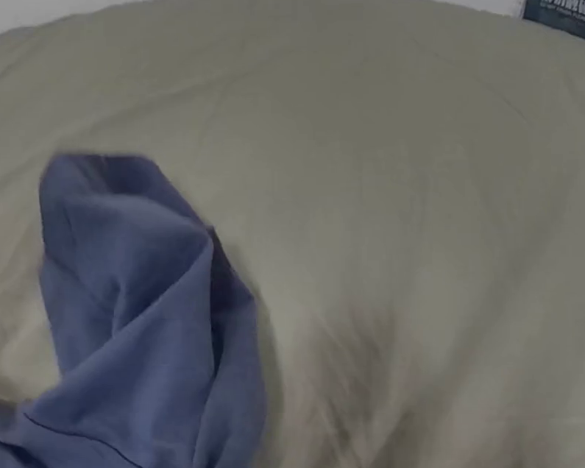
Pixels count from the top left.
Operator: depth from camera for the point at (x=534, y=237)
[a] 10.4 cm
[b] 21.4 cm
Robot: [b]
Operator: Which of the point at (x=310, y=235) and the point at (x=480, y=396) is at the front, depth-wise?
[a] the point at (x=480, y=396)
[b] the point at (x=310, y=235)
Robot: [a]
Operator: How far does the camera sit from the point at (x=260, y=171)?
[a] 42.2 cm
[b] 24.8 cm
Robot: [b]
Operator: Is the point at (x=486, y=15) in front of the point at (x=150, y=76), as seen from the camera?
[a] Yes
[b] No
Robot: [b]
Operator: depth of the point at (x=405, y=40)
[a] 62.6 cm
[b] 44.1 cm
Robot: [b]
